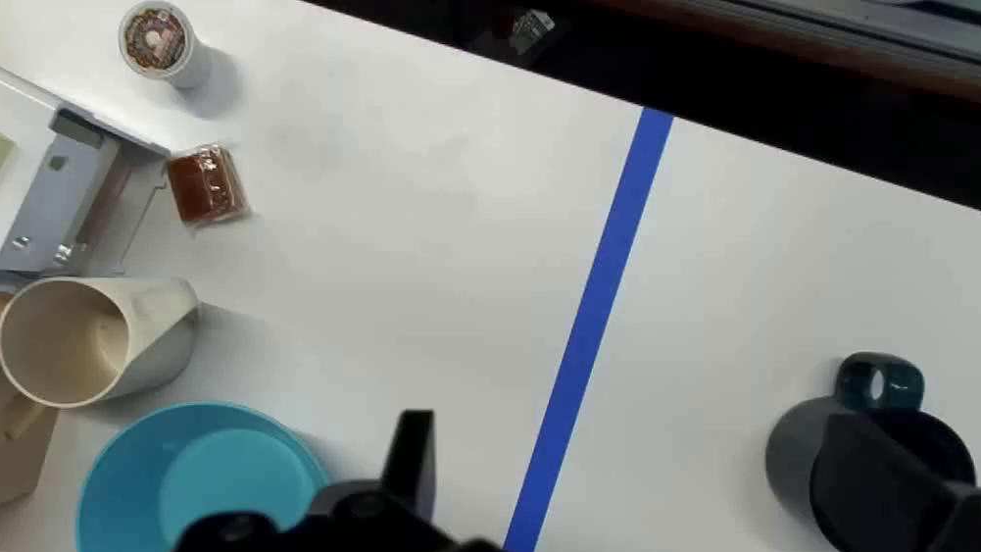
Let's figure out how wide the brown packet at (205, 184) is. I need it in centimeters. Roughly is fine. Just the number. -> 5
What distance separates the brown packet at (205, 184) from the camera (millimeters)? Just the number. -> 537
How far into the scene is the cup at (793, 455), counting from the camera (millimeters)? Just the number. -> 486
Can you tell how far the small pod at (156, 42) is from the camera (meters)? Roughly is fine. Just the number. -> 0.51
